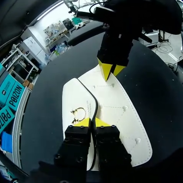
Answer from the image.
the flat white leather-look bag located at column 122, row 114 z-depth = 10 cm
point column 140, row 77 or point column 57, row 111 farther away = point column 57, row 111
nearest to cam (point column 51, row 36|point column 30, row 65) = point column 30, row 65
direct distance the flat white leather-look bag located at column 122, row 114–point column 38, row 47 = 488 cm
